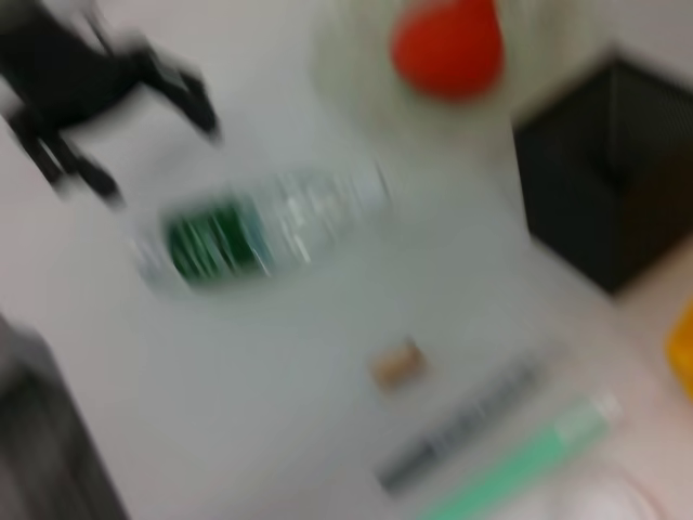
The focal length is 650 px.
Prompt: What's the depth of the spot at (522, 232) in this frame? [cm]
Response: It's roughly 41.1 cm from the lens.

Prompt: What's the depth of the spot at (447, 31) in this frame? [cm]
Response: It's roughly 50.5 cm from the lens.

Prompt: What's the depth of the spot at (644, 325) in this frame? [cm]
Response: It's roughly 35.8 cm from the lens.

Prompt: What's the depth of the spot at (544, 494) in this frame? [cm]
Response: It's roughly 33.9 cm from the lens.

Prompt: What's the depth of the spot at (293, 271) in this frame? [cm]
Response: It's roughly 45.1 cm from the lens.

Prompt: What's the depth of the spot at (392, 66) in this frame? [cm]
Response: It's roughly 52.7 cm from the lens.

